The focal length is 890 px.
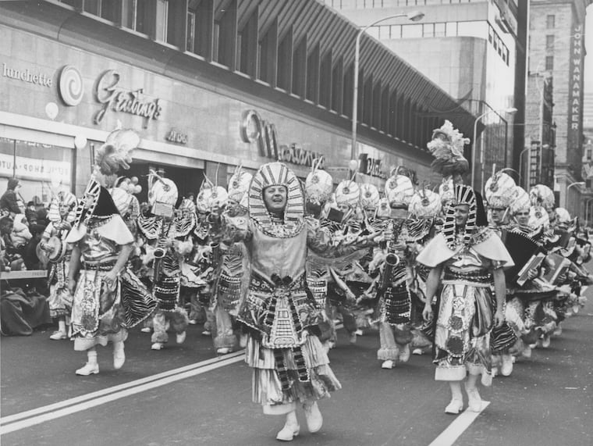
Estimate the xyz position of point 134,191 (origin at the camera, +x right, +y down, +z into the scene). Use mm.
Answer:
(-2236, -431, 12273)

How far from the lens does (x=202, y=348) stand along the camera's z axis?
1117 cm

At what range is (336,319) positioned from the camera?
13.8m

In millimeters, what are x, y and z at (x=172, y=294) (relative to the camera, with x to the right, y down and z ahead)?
(-1578, 916, 11344)

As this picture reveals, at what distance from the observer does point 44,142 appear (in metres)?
18.4

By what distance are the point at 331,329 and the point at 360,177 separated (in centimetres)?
3105

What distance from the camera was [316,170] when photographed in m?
11.0

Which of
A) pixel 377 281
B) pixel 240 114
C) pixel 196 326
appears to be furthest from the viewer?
pixel 240 114

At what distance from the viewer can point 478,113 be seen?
6222 cm

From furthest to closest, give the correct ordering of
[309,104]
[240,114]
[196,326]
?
[309,104]
[240,114]
[196,326]

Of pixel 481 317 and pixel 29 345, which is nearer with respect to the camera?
pixel 481 317

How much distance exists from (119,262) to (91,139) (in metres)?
11.7

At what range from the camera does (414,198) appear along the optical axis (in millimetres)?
11500

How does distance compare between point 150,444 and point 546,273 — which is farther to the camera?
point 546,273

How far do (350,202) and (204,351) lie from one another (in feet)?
9.33

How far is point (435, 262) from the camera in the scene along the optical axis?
24.8 feet

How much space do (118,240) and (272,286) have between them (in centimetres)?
267

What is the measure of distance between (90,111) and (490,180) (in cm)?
1230

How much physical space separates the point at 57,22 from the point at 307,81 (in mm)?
15671

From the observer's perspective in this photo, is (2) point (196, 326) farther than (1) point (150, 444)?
Yes

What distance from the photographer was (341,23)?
34.1 m

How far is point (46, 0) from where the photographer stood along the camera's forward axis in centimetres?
1772

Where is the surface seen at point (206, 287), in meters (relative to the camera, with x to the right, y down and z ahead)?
(-1.22, 0.86, 12.01)
